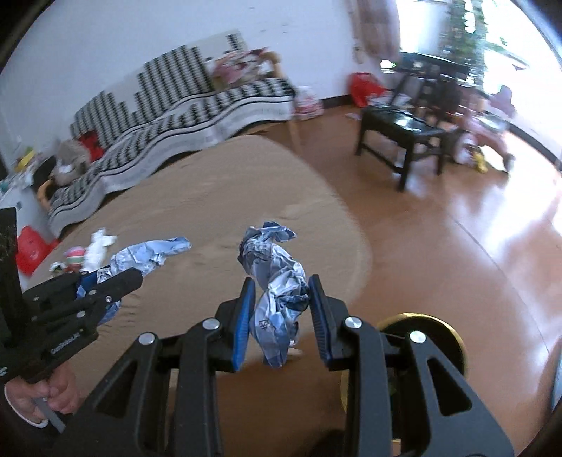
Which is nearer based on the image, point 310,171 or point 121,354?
point 121,354

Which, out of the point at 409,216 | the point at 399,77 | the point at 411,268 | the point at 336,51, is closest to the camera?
the point at 411,268

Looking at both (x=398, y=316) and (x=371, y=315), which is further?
(x=371, y=315)

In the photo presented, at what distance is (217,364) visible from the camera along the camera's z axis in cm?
6.4

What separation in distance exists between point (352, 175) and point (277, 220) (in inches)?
34.49

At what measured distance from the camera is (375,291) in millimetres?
630

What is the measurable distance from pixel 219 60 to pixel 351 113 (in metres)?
1.19

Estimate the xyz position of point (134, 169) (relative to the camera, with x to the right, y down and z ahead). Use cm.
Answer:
(-72.6, -29.7, 84.5)

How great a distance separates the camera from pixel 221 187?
1.245 ft

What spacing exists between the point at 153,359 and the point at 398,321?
1.322 feet

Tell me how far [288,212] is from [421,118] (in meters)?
1.07

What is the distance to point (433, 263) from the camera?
0.63 meters

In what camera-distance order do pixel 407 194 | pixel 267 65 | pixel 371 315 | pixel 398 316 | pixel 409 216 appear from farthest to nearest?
pixel 267 65 → pixel 407 194 → pixel 409 216 → pixel 371 315 → pixel 398 316

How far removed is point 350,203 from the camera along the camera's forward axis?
91.2cm

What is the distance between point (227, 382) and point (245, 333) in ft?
2.06

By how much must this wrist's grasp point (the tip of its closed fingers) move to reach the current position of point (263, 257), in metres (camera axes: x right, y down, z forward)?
(-0.014, -0.019, 0.014)

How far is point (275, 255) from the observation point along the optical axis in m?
0.14

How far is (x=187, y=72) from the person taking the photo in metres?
1.06

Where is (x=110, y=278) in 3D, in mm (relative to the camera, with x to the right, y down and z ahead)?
(-133, 37, 125)

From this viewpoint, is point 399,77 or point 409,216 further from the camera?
point 399,77

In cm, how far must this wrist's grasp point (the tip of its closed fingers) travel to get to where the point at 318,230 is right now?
15.0

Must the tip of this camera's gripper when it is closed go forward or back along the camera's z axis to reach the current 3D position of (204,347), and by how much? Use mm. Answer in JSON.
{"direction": "back", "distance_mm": 66}

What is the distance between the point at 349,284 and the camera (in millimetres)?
211

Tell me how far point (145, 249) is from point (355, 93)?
2.21m

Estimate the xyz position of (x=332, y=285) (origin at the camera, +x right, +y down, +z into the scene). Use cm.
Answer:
(5.2, 5.7, 21.4)

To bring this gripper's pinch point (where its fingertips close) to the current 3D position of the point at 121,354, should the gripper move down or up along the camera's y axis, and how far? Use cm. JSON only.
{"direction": "down", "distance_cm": 12.7}

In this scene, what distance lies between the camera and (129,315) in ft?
0.76
